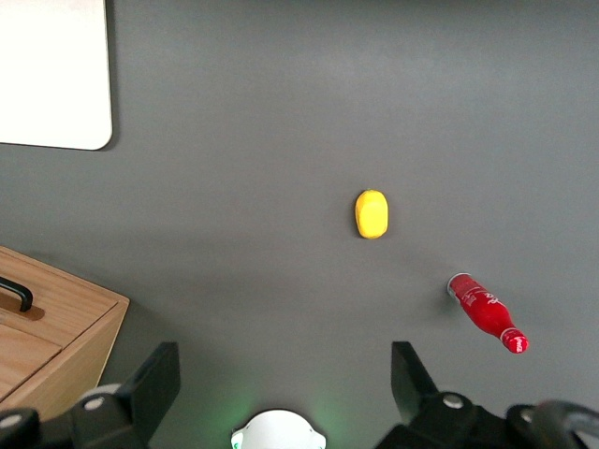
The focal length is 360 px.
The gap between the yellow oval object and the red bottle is 15.8 cm.
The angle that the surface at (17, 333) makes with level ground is 89 deg.
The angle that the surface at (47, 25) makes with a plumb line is 89 deg.
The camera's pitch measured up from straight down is 15 deg.
